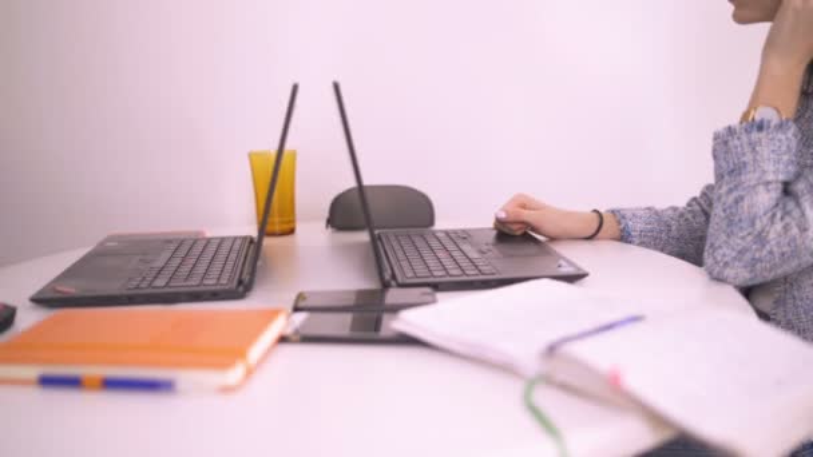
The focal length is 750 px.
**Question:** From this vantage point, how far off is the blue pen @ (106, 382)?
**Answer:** The blue pen @ (106, 382) sits about 62.1 centimetres away.

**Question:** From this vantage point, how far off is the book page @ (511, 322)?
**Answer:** The book page @ (511, 322) sits about 67.9 centimetres away.

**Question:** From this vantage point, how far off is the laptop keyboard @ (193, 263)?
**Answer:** The laptop keyboard @ (193, 263) sits about 91.9 centimetres away.

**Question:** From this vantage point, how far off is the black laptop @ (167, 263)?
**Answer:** The black laptop @ (167, 263) sits about 92.2 centimetres away.

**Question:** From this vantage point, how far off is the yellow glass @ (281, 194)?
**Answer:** The yellow glass @ (281, 194) sits about 118.9 centimetres away.

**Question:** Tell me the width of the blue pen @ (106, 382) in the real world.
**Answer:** Looks like 1.1 centimetres.

